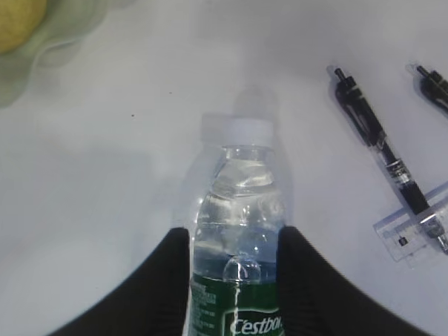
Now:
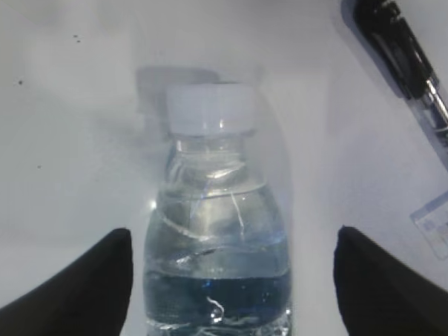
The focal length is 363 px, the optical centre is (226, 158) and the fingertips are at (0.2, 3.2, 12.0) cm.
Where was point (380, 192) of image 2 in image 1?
[352, 206]
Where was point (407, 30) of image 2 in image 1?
[366, 105]
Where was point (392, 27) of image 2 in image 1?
[357, 102]
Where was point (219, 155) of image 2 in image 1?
[250, 160]
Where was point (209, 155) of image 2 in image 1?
[244, 160]
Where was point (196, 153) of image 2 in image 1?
[236, 160]
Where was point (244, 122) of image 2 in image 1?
[266, 142]
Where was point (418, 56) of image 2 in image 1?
[373, 119]
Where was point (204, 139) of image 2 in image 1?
[242, 149]
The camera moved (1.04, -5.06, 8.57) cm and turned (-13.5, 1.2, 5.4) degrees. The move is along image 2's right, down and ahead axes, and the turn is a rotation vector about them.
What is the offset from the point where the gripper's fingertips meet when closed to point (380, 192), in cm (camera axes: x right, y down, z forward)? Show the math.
Same point in image 1: (352, 206)
Lens distortion: small
Without the rotation = (352, 206) rotated by (13.5, -1.2, -5.4) degrees = (343, 108)
Parallax in y = 108 - 192 = -84 px
Pixels from centre = 108 - 158 = -50 px
Depth = (focal length × move down - pixels from centre × move ahead) / parallax = (363 × (-5.06) - (-50) × 8.57) / (-84) = (-1836.78 - (-428.5)) / (-84) = -1408.28 / (-84) = 16.8 cm
Right of the camera = (x - centre x) × depth / focal length = (380 - 226) × 16.8 / 363 = 7.1 cm
Down from the camera = (y - centre y) × depth / focal length = (192 - 158) × 16.8 / 363 = 1.6 cm
Offset = (right, down, depth) - fingertips = (7.1, 1.6, 16.8) - (0.2, 3.2, 12.0) = (6.9, -1.6, 4.8) cm
Would the fingertips close on that exact spot? no
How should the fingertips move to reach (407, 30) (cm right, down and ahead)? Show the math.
Same point in image 1: (366, 105)
Lens distortion: small
Without the rotation = (366, 105) rotated by (13.5, -1.2, -5.4) degrees = (357, 0)
Parallax in x = 357 - 407 = -50 px
Pixels from centre = 357 - 226 = 131 px
Depth = (focal length × move right - pixels from centre × move ahead) / parallax = (363 × 1.04 - 131 × 8.57) / (-50) = (377.52 - 1122.67) / (-50) = -745.15 / (-50) = 14.9 cm
Right of the camera = (x - centre x) × depth / focal length = (407 - 226) × 14.9 / 363 = 7.4 cm
Down from the camera = (y - centre y) × depth / focal length = (30 - 158) × 14.9 / 363 = -5.3 cm
Offset = (right, down, depth) - fingertips = (7.4, -5.3, 14.9) - (0.2, 3.2, 12.0) = (7.2, -8.5, 2.9) cm
Would the fingertips close on that exact spot? no
